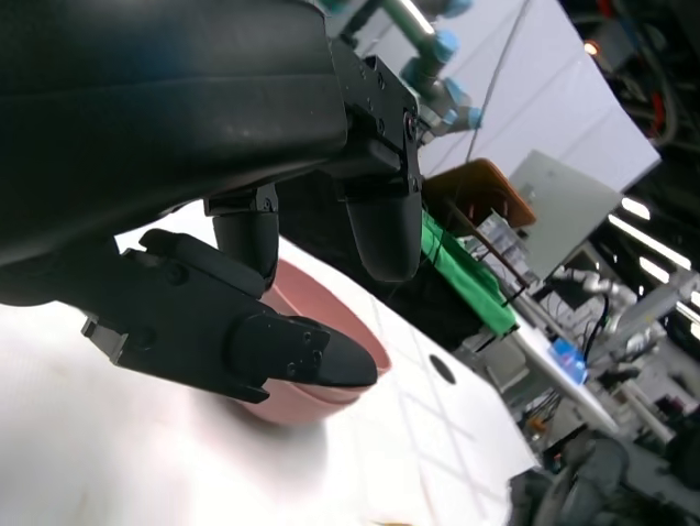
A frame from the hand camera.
The segment joining the bowls @ (297,404) and the spot at pixel (219,100) has a length of 0.231 m.
In camera coordinates, the bowls @ (297,404) has a depth of 0.270 m.
Between the spot at pixel (63,306) and the spot at pixel (618,342), the distance is 3.060 m.
Of the spot at pixel (63,306) and the spot at pixel (507,258), the shallower in depth is the spot at pixel (63,306).
The estimated depth of the spot at pixel (671,347) from the camera is 4.032 m.
From the lens, the spot at pixel (554,411) is about 2.574 m away.
The spot at pixel (219,100) has a depth from the camera of 0.068 m.
Relative to the camera, the spot at pixel (425,263) sits at a depth of 1.005 m.
